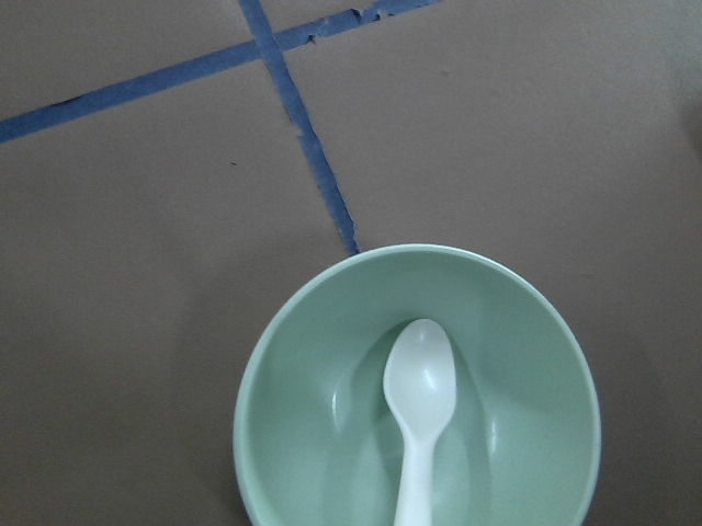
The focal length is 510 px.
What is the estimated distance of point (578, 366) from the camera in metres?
0.193

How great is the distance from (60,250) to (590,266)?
251mm

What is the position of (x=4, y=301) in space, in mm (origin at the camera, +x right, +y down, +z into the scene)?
(-148, 15, 217)

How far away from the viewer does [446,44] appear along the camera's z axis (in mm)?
261

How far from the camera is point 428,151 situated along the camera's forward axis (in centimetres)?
25.3

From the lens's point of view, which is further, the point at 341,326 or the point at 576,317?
the point at 576,317

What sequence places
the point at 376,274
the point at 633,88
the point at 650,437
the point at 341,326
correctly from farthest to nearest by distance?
1. the point at 633,88
2. the point at 650,437
3. the point at 341,326
4. the point at 376,274

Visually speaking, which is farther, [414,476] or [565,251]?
[565,251]

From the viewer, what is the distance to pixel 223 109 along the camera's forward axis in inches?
9.45

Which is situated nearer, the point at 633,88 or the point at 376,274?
the point at 376,274

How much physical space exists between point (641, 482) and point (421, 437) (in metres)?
0.121

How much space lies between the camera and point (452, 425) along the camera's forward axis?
9.19 inches

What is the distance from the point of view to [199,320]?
0.228 m

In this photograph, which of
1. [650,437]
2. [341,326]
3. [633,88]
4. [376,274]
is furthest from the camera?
[633,88]

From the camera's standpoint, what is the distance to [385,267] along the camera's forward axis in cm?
19.5

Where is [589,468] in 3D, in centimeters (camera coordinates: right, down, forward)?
(9.0, 7.6, 19.2)

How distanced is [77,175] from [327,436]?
0.160 metres

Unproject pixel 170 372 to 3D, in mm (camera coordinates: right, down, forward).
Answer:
(-79, 47, 224)

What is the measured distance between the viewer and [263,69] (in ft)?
0.805

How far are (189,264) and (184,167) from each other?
4.5cm

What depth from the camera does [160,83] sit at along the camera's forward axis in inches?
9.34

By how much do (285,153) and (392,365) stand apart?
110mm

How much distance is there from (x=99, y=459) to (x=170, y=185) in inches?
4.82
